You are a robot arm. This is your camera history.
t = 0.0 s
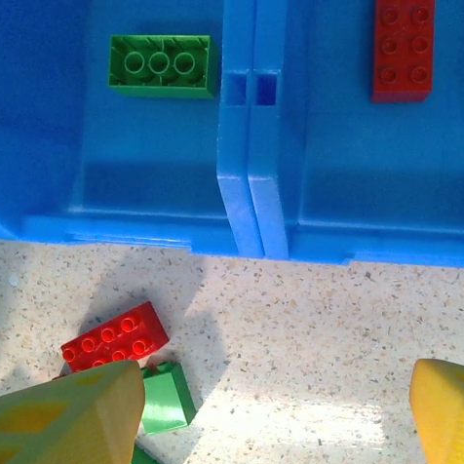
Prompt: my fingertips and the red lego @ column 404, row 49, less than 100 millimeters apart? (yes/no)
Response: no

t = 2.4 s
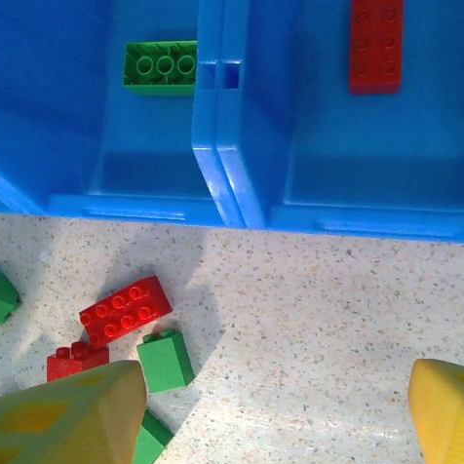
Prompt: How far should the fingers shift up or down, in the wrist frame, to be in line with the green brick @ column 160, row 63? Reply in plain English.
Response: Looks like 64 millimeters up.

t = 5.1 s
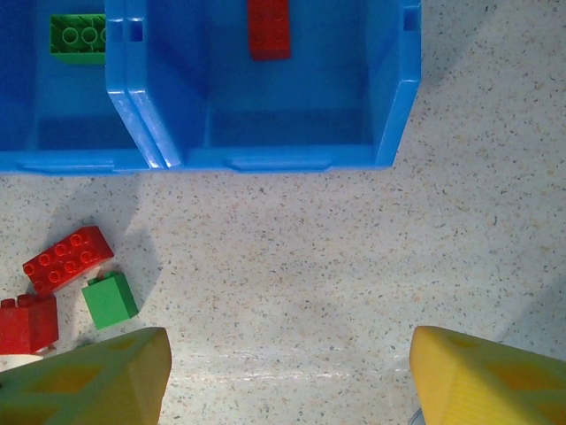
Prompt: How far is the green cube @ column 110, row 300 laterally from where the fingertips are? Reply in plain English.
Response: It's 146 millimeters to the left.

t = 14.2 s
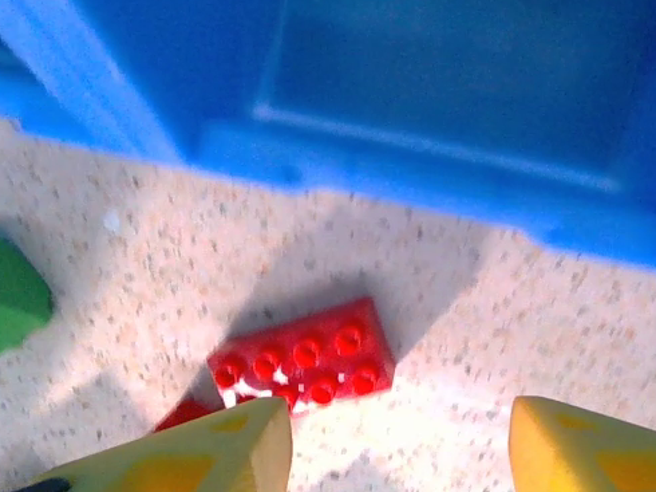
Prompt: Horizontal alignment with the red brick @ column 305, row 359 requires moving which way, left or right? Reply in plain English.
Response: Easy: left.

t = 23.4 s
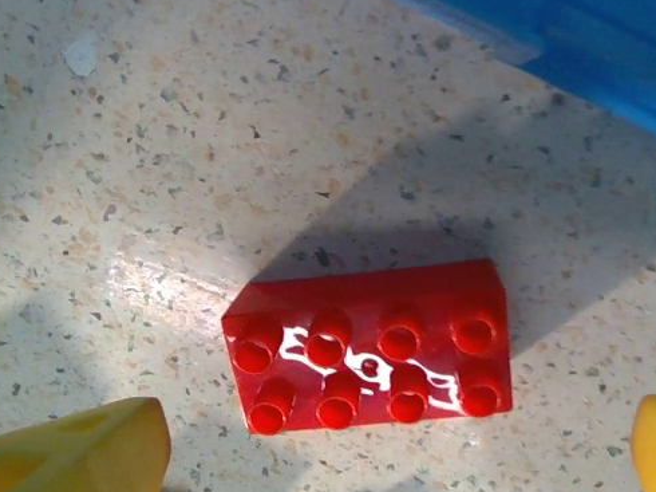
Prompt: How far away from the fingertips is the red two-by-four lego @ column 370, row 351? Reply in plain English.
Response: 24 millimeters.

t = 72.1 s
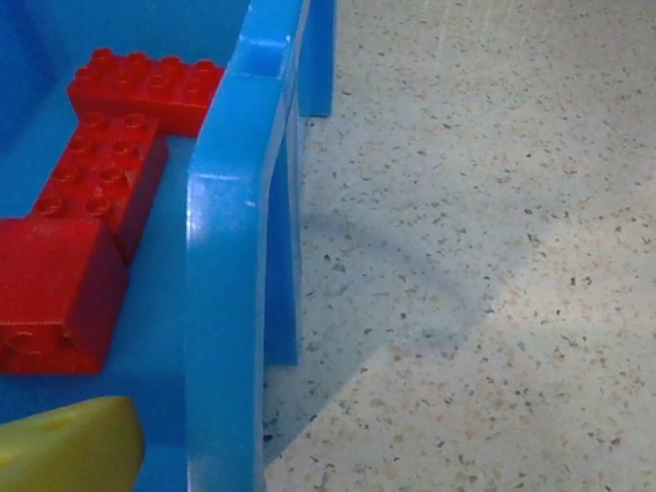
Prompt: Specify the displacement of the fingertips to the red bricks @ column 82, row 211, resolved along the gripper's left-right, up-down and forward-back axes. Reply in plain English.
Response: Shift 101 millimeters to the left, 4 millimeters up and 84 millimeters forward.

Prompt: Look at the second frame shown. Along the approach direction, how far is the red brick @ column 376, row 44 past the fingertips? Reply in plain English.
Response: 194 millimeters in the pointing direction.

